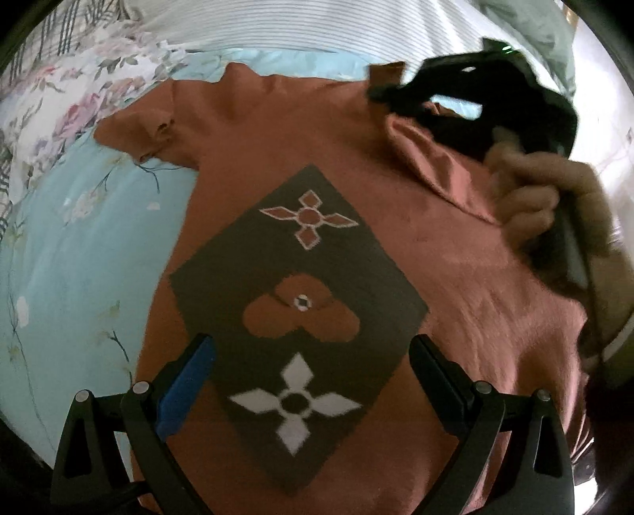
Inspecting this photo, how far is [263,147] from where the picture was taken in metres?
0.219

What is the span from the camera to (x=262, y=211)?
182 mm

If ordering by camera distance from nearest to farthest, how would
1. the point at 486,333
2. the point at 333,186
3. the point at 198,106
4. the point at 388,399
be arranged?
the point at 388,399, the point at 486,333, the point at 333,186, the point at 198,106

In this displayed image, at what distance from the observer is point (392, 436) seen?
11.5 centimetres

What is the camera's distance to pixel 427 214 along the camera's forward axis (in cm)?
19.8

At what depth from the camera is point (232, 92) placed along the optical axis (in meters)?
0.241

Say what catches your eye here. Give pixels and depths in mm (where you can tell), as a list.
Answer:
- rust-orange knit sweater [456,285]: 167 mm
- light blue floral bedsheet [79,253]
- white striped pillow [317,27]
- sleeve [432,158]

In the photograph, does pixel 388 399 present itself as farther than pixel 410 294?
No

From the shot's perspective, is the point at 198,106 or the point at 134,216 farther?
the point at 198,106

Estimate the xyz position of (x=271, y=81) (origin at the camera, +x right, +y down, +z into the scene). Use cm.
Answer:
(-5.8, -25.5, 26.7)

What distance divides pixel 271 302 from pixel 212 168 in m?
0.141

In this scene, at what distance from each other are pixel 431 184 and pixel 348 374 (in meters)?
0.192

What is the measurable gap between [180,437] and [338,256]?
159 mm

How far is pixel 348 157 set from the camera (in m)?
0.223

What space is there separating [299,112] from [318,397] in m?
0.285

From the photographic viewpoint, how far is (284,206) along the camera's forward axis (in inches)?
7.32

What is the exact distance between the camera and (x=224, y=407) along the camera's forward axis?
0.116 meters

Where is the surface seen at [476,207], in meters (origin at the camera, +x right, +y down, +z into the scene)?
(0.175, -0.061, 0.215)
